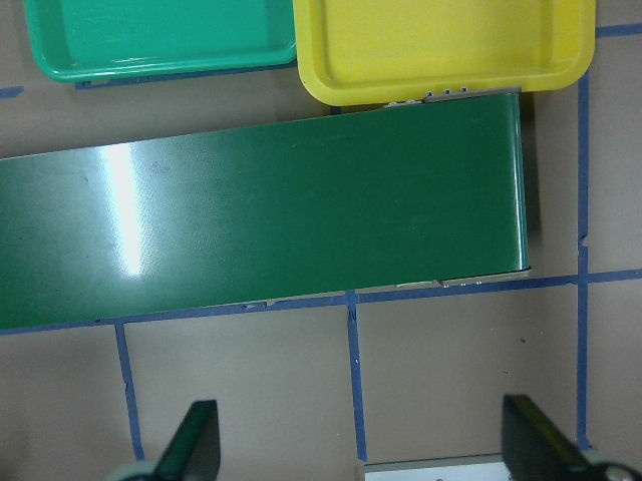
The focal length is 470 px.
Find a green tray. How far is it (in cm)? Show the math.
Location: (83, 40)
Edge pixels: (31, 40), (294, 40)
Span in pixels = 294 − 31 = 263 px
Physical span ≈ 23.9 cm
Depth = focal length × physical span / span in pixels = 470 × 23.9 / 263 = 42.7 cm
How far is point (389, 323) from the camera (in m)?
0.491
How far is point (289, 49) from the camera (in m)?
0.421
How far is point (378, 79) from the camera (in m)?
0.448
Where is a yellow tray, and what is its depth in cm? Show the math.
Location: (366, 50)
Edge pixels: (298, 52), (592, 52)
Span in pixels = 592 − 298 = 294 px
Physical span ≈ 26.2 cm
Depth = focal length × physical span / span in pixels = 470 × 26.2 / 294 = 41.9 cm
